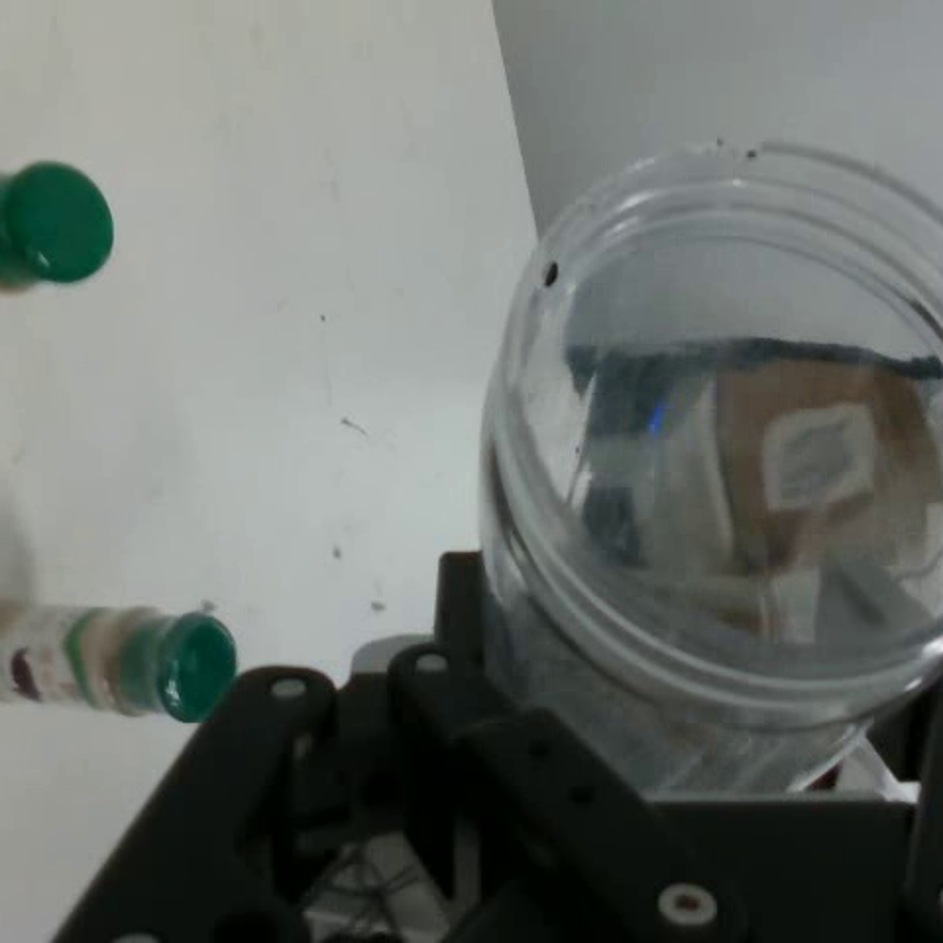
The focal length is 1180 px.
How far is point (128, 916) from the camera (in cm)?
9.8
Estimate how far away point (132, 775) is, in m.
0.509
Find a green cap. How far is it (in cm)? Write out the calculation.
Position in the image: (40, 221)
Edge pixels: (37, 163), (46, 279)
Size in pixels = sqrt((46 - 37)**2 + (279 - 163)**2) = 116 px
True size ~ 3.4 cm
Distance = focal length * true size / size in pixels = 1180 * 3.4 / 116 = 34.6 cm
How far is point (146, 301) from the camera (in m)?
0.524
